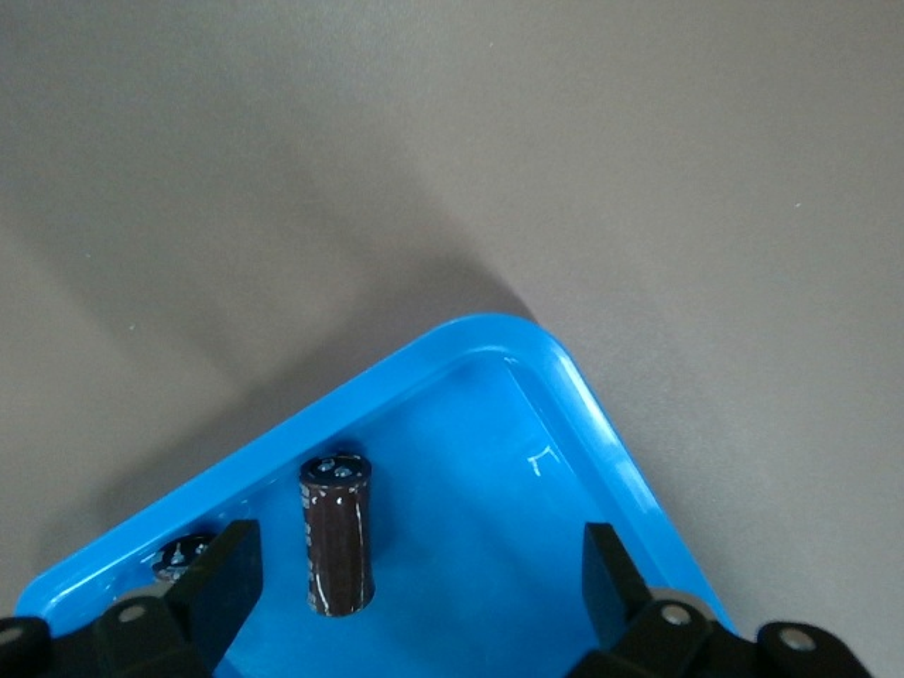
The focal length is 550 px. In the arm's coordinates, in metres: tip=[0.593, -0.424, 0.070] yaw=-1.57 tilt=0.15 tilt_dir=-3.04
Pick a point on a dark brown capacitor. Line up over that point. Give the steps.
Dark brown capacitor: at (334, 480)
Going straight down, the gripper lands at: (430, 448)
Offset right in the picture ≈ -0.037 m
Offset up in the picture ≈ -0.002 m
Picture right, in the arm's axes = (cos(yaw), sin(yaw)) = (cos(-1.57), sin(-1.57)) = (0.001, -1.000)
Picture up, in the arm's axes = (-sin(yaw), cos(yaw)) = (1.000, 0.001)
Move = offset right * picture right + offset up * picture up = -0.037 * (0.001, -1.000) + (-0.002) * (1.000, 0.001) = (-0.002, 0.037) m
Target = tip + move = (0.593, -0.424) + (-0.002, 0.037) = (0.591, -0.387) m
Distance to move = sqrt((-0.002)^2 + 0.037^2) = 0.037 m
Lined up already (within 0.02 m)? 0.037 >= 0.02, so no
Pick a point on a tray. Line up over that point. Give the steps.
Tray: at (485, 434)
Going straight down, the gripper lands at: (430, 448)
Offset right in the picture ≈ 0.023 m
Offset up in the picture ≈ 0.006 m
Picture right, in the arm's axes = (cos(yaw), sin(yaw)) = (cos(-1.57), sin(-1.57)) = (0.001, -1.000)
Picture up, in the arm's axes = (-sin(yaw), cos(yaw)) = (1.000, 0.001)
Move = offset right * picture right + offset up * picture up = 0.023 * (0.001, -1.000) + 0.006 * (1.000, 0.001) = (0.006, -0.023) m
Target = tip + move = (0.593, -0.424) + (0.006, -0.023) = (0.599, -0.447) m
Distance to move = sqrt(0.006^2 + (-0.023)^2) = 0.024 m
Lined up already (within 0.02 m)? 0.024 >= 0.02, so no
